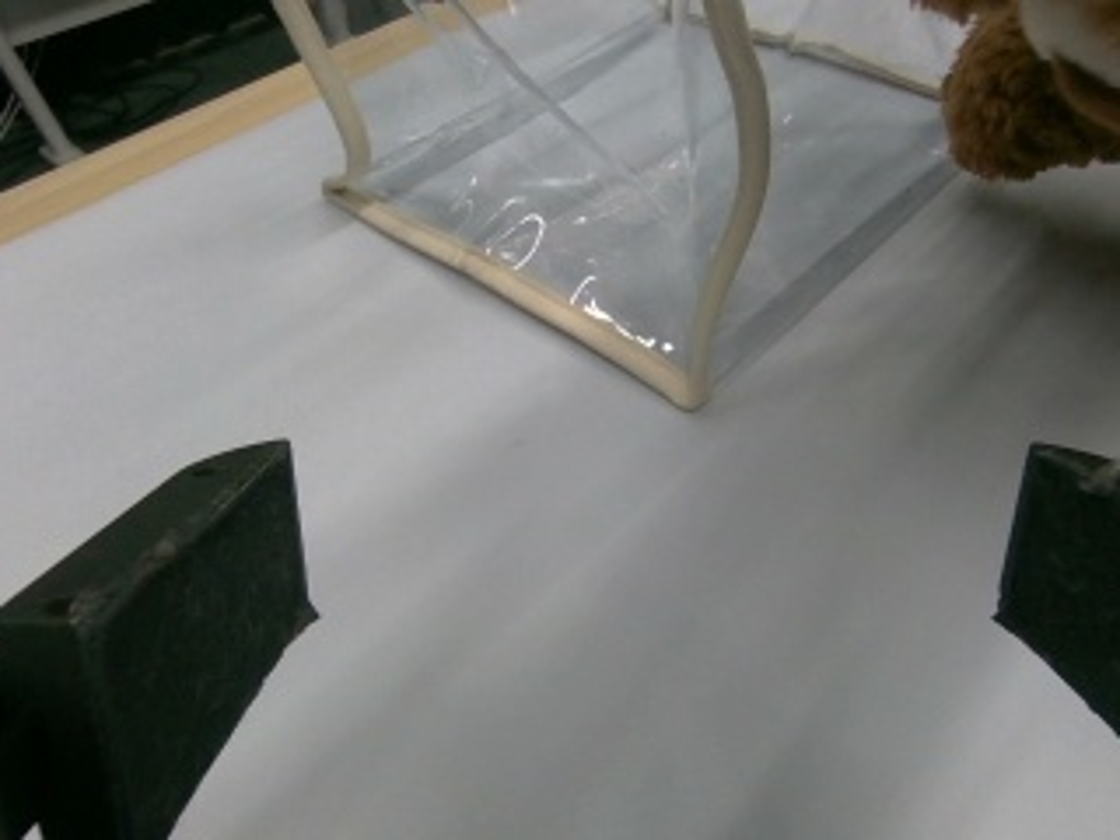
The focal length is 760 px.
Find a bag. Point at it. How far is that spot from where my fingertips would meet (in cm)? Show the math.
Where the fingertips would meet: pixel (649, 470), depth ≈ 11.4 cm
Bag: pixel (659, 173), depth ≈ 34.2 cm
Ahead = object depth - fingertip depth = 34.2 - 11.4 = 22.8 cm
Right of the fingertips ≈ 2.4 cm
Down from the fingertips ≈ -11.9 cm
Total distance = sqrt(ahead^2 + right^2 + down^2) = sqrt(22.8^2 + 2.4^2 + (-11.9)^2) = 25.8 cm
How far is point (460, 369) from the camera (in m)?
0.270
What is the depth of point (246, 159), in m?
0.369
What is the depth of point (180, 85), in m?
2.129
